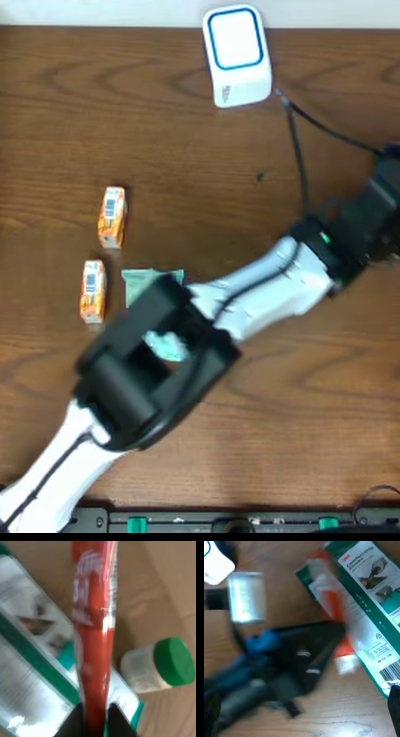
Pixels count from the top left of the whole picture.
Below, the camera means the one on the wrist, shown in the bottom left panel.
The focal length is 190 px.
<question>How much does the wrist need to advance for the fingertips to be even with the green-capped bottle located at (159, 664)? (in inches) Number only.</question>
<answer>5.0</answer>
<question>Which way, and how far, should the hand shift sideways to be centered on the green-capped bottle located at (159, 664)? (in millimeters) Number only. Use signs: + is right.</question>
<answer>80</answer>
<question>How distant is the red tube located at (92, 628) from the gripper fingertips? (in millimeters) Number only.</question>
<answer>51</answer>
